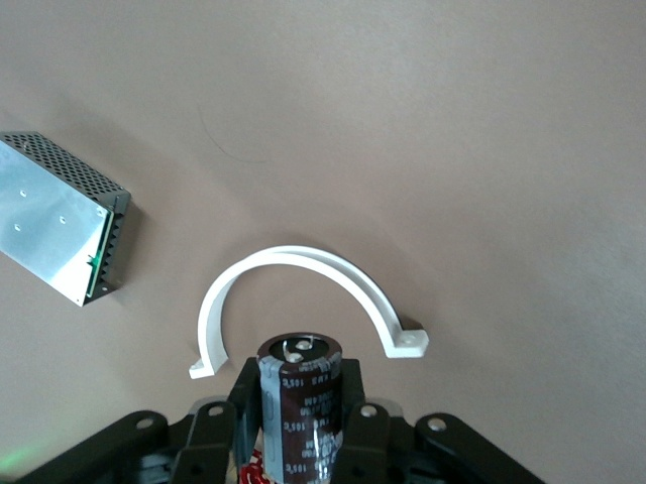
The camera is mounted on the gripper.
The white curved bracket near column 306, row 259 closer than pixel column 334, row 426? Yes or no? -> No.
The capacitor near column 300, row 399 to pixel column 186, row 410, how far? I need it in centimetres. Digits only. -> 30.0
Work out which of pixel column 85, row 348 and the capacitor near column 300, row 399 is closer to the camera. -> capacitor near column 300, row 399
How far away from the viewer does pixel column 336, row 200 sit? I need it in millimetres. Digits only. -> 275
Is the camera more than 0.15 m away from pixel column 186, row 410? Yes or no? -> Yes.
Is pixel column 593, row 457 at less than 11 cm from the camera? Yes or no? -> No.
